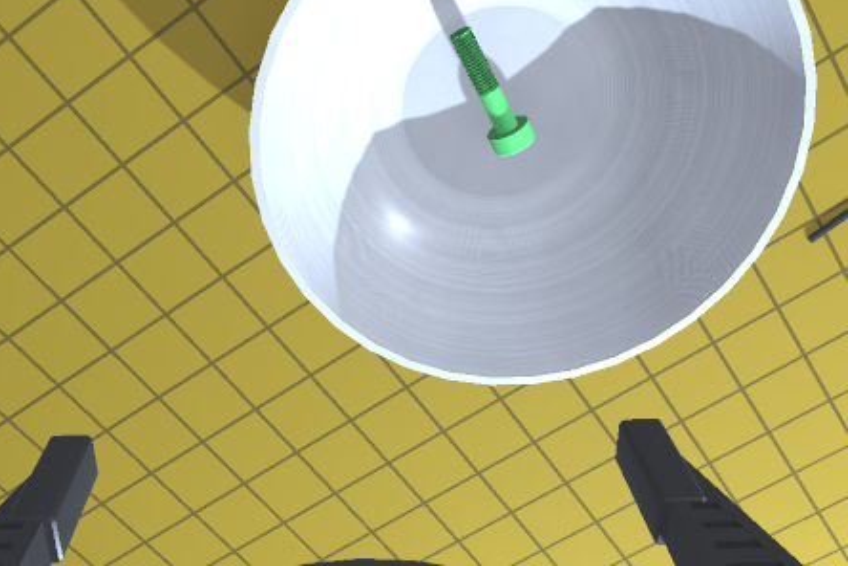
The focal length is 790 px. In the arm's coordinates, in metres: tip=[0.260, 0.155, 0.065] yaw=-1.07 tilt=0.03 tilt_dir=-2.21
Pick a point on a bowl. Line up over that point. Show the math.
Bowl: pixel (604, 77)
Going straight down, the gripper lands at: (345, 190)
Error right in the picture ≈ 0.093 m
Error up in the picture ≈ 0.034 m
Picture right, in the arm's axes = (cos(yaw), sin(yaw)) = (cos(-1.07), sin(-1.07)) = (0.480, -0.877)
Picture up, in the arm's axes = (-sin(yaw), cos(yaw)) = (0.877, 0.480)
Move = error right × picture right + error up × picture up = 0.093 × (0.480, -0.877) + 0.034 × (0.877, 0.480) = (0.074, -0.065) m
Goal = tip + move = (0.260, 0.155) + (0.074, -0.065) = (0.334, 0.090) m
Length of the move = √(0.074² + (-0.065)²) = 0.098 m
Already lined up (within 0.02 m)? 0.098 ≥ 0.02, so no
